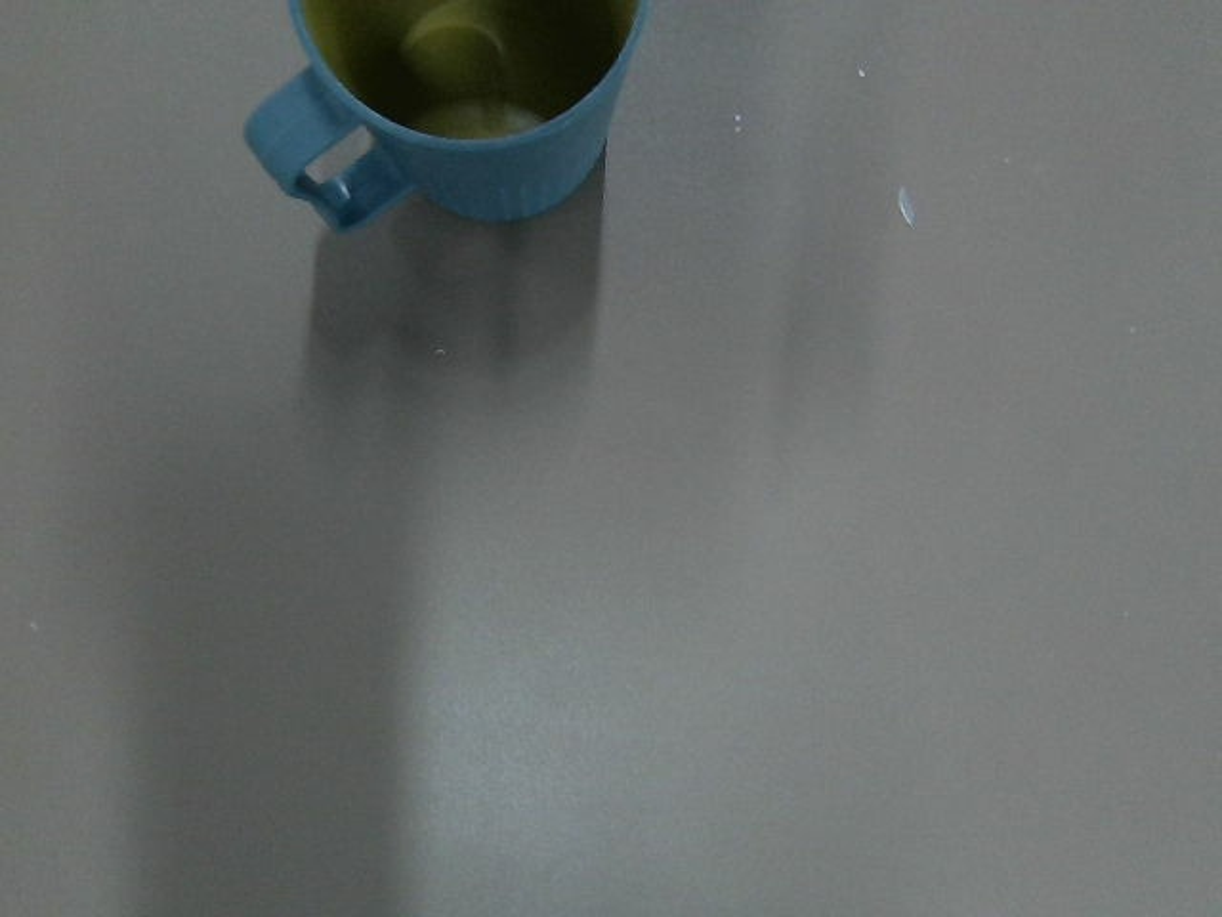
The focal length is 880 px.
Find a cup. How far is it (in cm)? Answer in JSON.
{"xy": [482, 100], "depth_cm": 30.0}
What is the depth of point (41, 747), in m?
0.30
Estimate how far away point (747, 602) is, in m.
0.32
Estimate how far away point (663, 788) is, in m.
0.32
